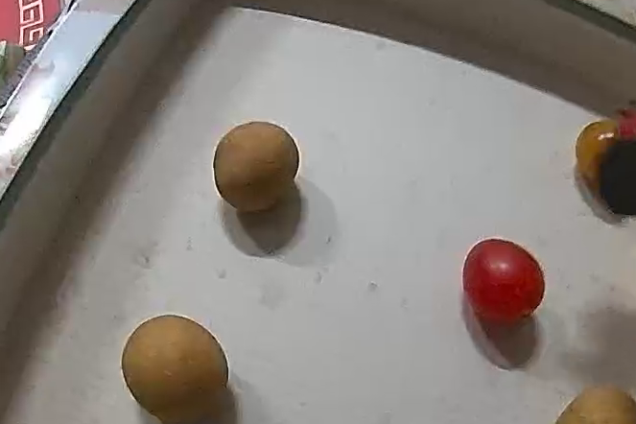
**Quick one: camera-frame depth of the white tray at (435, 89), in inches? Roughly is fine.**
8 inches.

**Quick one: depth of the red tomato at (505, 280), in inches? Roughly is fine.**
6 inches.

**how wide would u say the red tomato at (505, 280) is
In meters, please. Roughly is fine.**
I'd say 0.02 meters.

